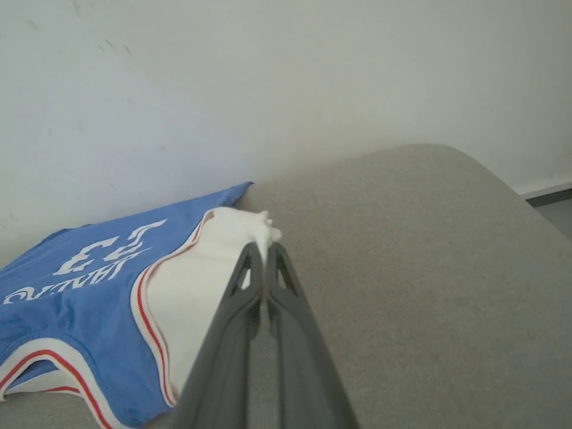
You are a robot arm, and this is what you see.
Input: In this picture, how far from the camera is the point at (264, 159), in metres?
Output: It's 0.534 metres away.
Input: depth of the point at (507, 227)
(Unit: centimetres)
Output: Looks like 30.9 centimetres.
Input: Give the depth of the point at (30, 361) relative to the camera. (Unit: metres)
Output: About 0.227 metres from the camera.
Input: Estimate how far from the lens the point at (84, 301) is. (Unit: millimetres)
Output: The point at (84, 301) sits about 219 millimetres away.
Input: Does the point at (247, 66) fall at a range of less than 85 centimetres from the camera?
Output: Yes.
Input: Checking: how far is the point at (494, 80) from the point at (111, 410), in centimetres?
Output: Roughly 65.6 centimetres in a straight line.
